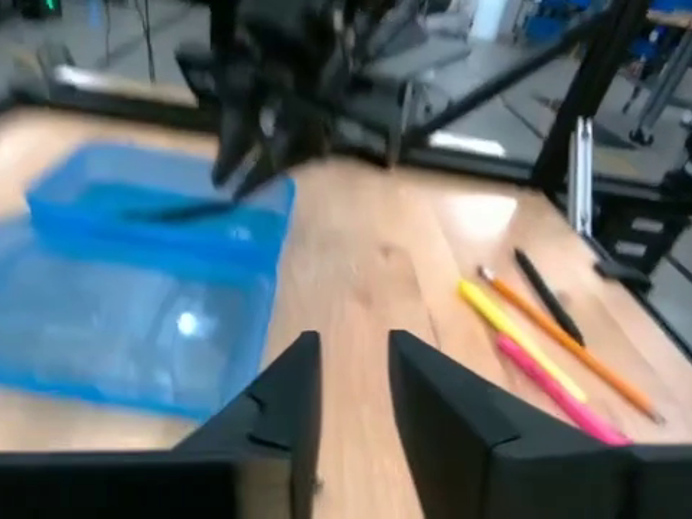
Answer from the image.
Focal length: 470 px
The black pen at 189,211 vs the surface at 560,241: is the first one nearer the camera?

yep

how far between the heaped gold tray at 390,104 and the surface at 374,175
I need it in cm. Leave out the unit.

heaped gold tray not found

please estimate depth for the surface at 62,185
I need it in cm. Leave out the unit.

39.7

